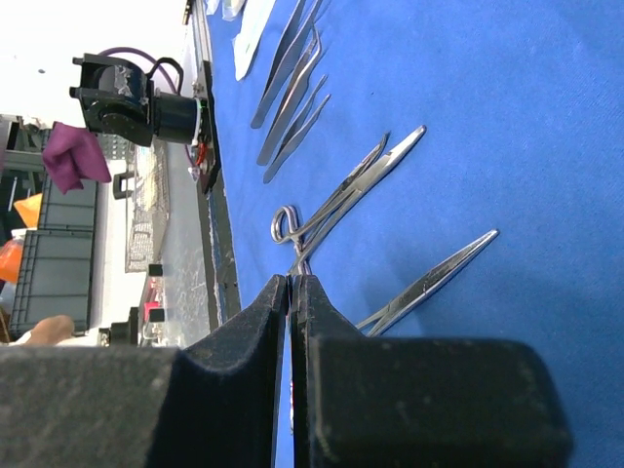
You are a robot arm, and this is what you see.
(1) Find the depth of the surface at (x=35, y=51). Measure in centimeters. Return JSON.
Solution: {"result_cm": 41.3}
(2) what's the real distance the surface at (x=35, y=51) to the surface at (x=235, y=41)
Measure in centimeters. Return JSON.
Solution: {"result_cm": 23.0}
(3) Camera distance of the surface at (x=516, y=292)? Measure in centimeters. Return JSON.
Solution: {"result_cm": 11.6}
(4) Is it the surface at (x=143, y=153) or the surface at (x=230, y=293) that's farther from the camera? Return JSON.
Solution: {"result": "surface at (x=143, y=153)"}
(5) how far past the surface at (x=531, y=280) is the surface at (x=115, y=279), depth-wise
Measure in centimeters. Return JSON.
Solution: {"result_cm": 209.5}
(6) What's the distance between the surface at (x=230, y=293) and the surface at (x=115, y=279)? Measure in centimeters. Return JSON.
Solution: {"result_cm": 211.3}
